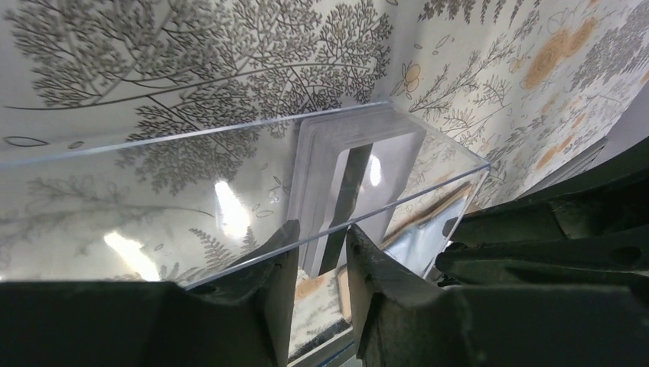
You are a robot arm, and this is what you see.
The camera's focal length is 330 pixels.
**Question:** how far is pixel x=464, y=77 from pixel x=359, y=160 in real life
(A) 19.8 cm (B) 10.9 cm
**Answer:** B

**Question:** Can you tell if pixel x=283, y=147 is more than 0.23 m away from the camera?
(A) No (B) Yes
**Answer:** A

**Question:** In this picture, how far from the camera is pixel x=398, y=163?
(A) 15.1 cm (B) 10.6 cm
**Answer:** A

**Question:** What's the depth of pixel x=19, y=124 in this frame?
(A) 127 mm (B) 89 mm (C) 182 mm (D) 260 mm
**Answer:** B

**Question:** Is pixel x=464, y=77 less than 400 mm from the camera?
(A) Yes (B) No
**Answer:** A

